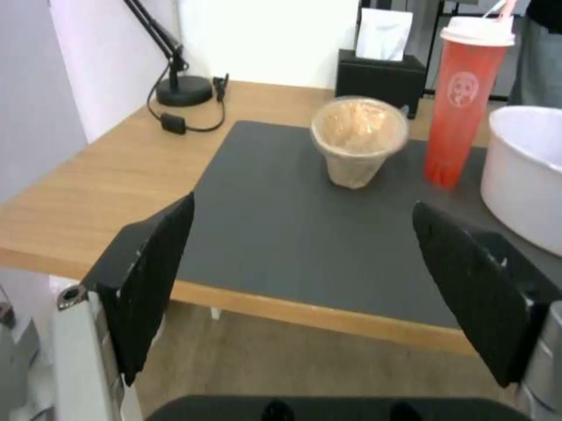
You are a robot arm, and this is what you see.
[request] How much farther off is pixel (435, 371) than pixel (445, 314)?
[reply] 85.7 cm
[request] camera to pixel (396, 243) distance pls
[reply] 35.9 cm
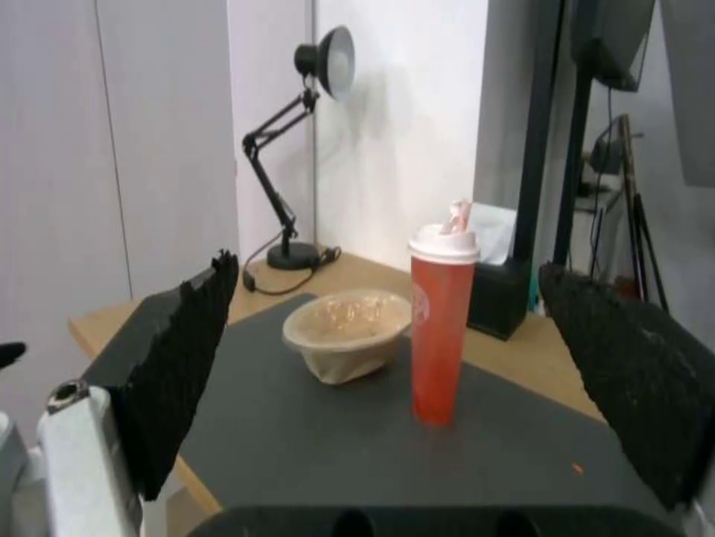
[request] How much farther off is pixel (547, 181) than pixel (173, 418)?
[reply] 121.1 cm
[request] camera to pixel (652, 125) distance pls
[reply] 243.8 cm
